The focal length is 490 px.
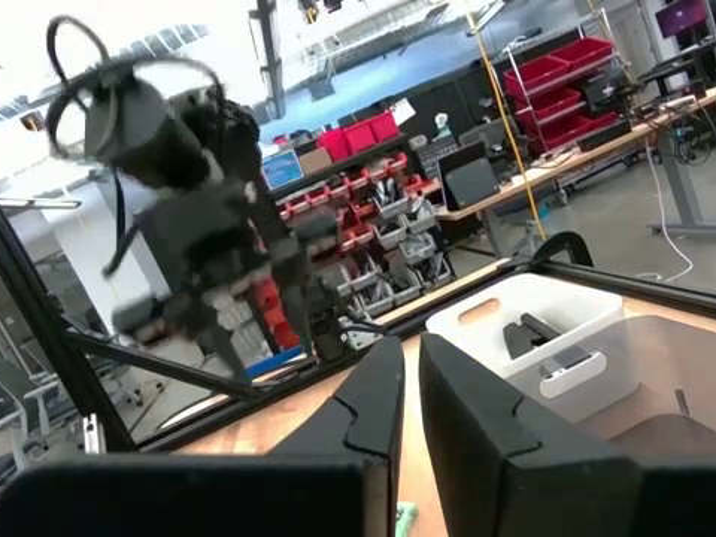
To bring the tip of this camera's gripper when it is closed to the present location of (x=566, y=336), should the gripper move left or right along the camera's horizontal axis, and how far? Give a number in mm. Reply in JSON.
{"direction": "right", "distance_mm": 153}

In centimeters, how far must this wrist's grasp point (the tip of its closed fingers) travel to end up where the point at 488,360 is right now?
47.1

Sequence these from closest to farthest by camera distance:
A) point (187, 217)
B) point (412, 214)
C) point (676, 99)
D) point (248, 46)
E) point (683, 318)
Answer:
point (187, 217), point (683, 318), point (412, 214), point (676, 99), point (248, 46)

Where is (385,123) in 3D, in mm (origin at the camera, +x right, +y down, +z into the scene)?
(145, -766, 2543)

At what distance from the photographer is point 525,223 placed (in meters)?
3.741

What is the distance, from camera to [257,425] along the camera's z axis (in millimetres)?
691

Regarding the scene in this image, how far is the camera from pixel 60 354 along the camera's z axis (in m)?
0.696

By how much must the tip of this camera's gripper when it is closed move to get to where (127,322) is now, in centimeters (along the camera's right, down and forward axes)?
(-17.5, 1.9, 23.4)

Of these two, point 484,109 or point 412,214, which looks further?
point 484,109

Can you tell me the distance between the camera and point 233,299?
412mm

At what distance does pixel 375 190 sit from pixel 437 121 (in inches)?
86.59

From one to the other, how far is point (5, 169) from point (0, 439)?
7.457ft

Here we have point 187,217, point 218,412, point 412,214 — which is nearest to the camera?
point 187,217

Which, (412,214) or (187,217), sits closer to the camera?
(187,217)

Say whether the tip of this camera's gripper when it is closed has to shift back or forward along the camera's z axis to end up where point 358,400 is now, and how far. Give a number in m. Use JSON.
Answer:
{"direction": "back", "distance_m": 0.037}

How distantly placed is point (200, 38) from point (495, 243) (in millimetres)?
2951

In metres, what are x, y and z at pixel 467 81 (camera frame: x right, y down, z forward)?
(1.000, -1.709, 4.395)

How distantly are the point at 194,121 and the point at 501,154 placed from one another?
2.540 meters

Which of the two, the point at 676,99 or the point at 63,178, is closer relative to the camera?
the point at 676,99

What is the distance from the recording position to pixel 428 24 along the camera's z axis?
4.724 meters

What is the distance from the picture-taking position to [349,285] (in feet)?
7.991

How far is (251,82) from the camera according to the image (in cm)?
462.4

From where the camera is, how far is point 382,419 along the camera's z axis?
0.216ft

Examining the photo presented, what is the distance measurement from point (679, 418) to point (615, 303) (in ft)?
0.329

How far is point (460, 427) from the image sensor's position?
7.3 centimetres

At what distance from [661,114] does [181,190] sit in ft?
9.737

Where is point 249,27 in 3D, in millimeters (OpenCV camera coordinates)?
(-929, -2068, 4137)
